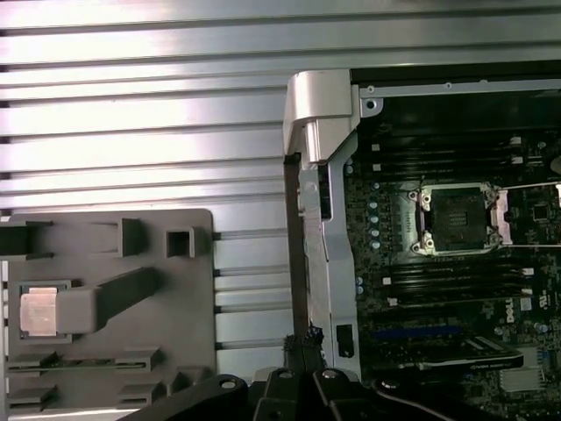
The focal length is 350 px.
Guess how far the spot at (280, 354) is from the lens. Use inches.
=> 14.8
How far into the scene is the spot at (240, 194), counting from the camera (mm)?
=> 383
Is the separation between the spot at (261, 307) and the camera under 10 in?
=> No.
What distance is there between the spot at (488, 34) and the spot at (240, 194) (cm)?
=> 33.3
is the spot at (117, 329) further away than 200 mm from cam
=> Yes.
